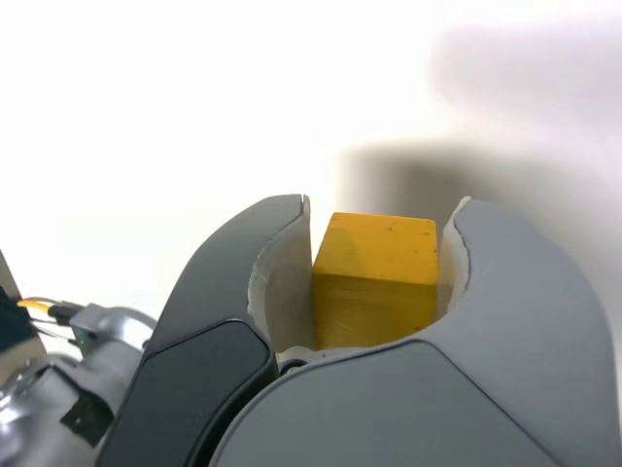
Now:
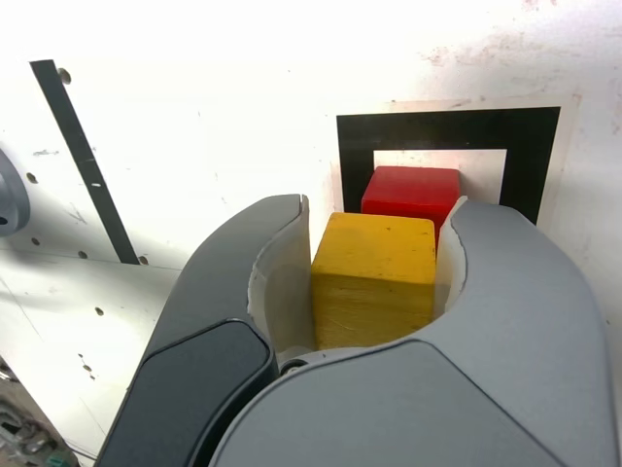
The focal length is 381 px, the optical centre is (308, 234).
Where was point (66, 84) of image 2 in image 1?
hidden
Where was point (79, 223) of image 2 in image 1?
hidden
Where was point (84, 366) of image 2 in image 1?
hidden
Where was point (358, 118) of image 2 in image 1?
hidden
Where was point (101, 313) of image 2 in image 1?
hidden
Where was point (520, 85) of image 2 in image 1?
hidden
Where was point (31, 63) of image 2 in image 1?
hidden
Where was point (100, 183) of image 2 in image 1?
hidden
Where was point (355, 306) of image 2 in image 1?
moved
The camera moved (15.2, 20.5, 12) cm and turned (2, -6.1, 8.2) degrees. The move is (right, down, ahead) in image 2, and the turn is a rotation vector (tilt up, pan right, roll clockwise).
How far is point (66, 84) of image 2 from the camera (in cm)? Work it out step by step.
Same point in image 1: hidden, so can't triangulate
Depth ≈ 23.1 cm
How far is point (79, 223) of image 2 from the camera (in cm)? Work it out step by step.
Same point in image 1: hidden, so can't triangulate
Depth ≈ 29.6 cm
